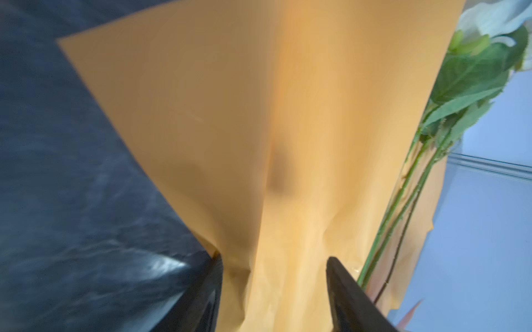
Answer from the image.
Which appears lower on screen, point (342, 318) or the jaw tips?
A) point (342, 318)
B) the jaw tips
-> A)
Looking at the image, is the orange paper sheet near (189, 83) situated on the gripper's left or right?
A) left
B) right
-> A)
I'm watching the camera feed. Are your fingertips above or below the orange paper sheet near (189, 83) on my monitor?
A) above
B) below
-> B)
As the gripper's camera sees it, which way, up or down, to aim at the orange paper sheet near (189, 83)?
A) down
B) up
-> B)
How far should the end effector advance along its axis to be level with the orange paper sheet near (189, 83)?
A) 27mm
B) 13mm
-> B)
